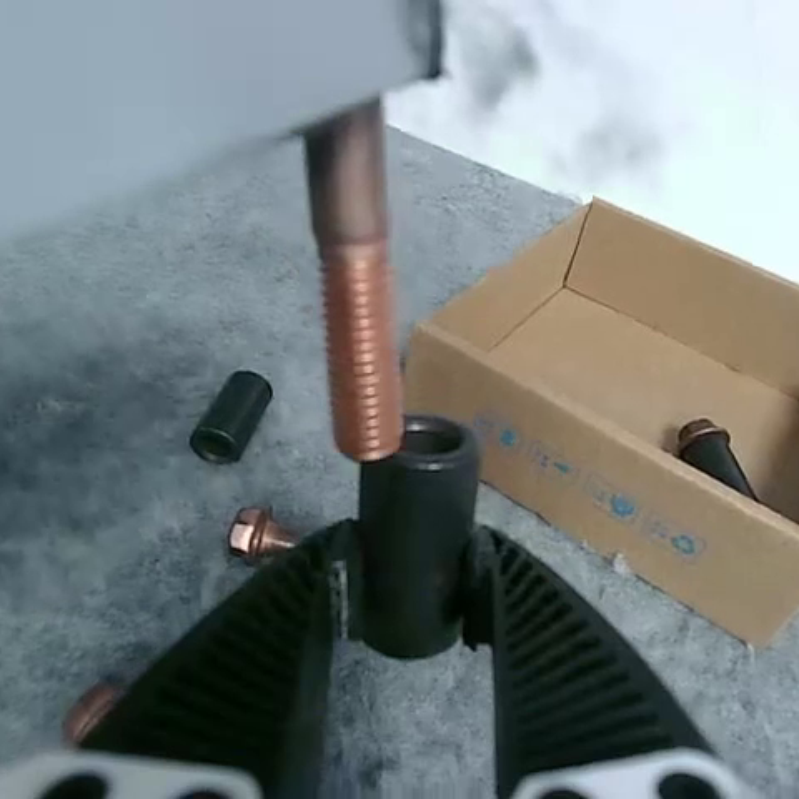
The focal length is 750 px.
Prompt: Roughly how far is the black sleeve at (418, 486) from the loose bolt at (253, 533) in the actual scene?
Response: 128 mm

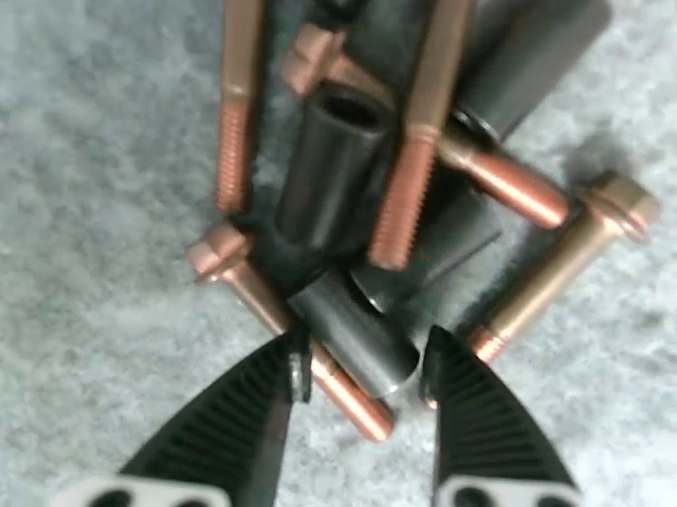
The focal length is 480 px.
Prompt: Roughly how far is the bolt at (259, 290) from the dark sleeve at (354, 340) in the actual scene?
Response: 26 mm

